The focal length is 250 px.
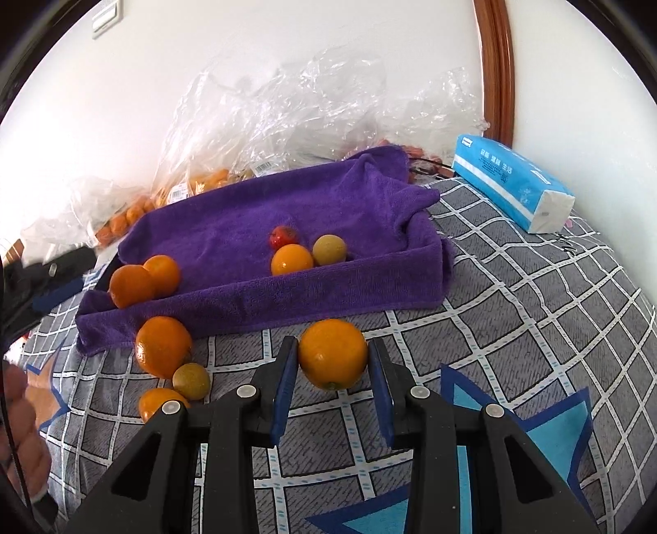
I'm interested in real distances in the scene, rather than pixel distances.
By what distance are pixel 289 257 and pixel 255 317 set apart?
0.048 meters

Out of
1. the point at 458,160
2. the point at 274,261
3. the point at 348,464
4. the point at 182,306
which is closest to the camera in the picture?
the point at 348,464

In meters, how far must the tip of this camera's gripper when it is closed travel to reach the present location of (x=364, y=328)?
0.035

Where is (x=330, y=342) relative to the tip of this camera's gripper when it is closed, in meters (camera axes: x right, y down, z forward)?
(-0.003, -0.010, -0.021)

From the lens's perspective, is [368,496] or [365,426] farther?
[365,426]

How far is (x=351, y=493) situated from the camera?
0.086 metres

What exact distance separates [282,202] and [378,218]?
12.6 centimetres

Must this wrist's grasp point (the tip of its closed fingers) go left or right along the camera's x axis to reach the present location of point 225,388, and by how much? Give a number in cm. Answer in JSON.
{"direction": "left", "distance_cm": 6.8}

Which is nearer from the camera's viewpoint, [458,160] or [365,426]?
[365,426]

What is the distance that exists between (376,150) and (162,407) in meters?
0.344

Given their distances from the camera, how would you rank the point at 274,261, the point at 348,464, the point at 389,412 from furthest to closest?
the point at 274,261, the point at 348,464, the point at 389,412

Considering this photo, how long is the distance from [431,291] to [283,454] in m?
0.132

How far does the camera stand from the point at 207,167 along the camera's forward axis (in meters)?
0.333

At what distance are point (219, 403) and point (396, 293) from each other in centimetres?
12.3

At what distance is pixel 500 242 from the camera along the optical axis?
18.9 cm

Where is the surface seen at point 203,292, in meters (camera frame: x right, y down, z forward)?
(-0.085, 0.008, 0.150)

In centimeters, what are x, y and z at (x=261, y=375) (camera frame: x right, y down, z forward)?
(-2.7, 3.6, 8.8)

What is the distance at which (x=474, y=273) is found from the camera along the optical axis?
0.168m

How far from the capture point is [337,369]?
0.340 feet

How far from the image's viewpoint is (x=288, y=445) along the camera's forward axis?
0.109 metres

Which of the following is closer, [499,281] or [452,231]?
[499,281]

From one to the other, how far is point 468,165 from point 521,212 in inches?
4.00

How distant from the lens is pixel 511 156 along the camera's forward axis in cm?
21.3

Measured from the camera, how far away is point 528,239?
0.640ft

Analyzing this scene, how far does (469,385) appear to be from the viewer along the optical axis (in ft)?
0.386

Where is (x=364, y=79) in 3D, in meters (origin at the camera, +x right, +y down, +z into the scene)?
(0.037, -0.242, 0.234)

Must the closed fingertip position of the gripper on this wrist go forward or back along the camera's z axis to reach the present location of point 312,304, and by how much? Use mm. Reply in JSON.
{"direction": "forward", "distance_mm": 31}
